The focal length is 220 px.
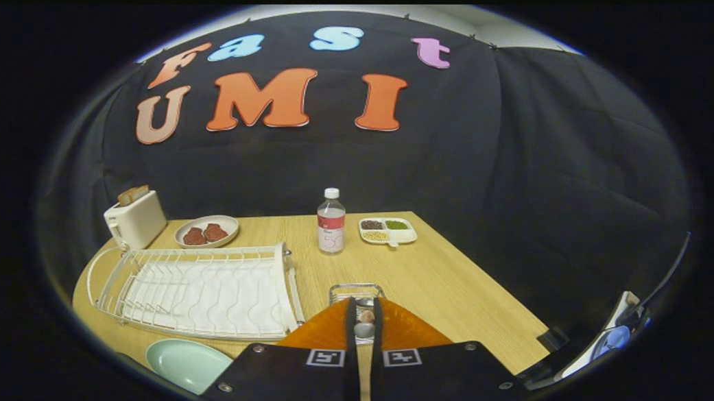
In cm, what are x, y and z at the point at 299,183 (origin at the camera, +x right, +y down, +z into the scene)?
(-19.3, -6.9, 73.9)

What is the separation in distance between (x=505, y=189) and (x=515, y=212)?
118 millimetres

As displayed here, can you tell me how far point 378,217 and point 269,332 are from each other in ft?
1.944

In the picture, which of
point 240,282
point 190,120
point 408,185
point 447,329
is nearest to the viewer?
point 447,329

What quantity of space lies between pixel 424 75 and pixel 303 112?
17.95 inches

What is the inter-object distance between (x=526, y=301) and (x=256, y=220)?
3.505 ft

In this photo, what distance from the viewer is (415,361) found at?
0.058 meters

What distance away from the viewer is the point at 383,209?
845 mm

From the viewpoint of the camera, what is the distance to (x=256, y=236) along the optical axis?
597 mm

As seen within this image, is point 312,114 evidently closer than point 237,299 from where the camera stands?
No

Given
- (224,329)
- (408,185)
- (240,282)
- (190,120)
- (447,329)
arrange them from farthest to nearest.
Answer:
(408,185), (190,120), (240,282), (447,329), (224,329)

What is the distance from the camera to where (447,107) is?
732 mm

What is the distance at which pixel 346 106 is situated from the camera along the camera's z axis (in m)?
0.672

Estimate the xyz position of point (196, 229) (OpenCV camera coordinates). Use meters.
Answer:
(-0.490, 0.088, 0.554)

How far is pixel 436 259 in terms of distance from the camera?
0.534 metres

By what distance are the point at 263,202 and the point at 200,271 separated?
38.5 centimetres

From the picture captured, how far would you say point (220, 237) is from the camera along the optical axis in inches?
20.94

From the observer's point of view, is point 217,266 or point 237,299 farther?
point 217,266

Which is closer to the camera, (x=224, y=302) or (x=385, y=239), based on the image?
(x=224, y=302)

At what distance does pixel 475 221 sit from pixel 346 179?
2.131 feet

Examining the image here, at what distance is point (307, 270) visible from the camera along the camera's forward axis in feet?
1.507

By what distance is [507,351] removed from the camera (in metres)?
0.226

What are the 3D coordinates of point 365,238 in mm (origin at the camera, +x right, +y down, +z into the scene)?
(24, 119, 599)
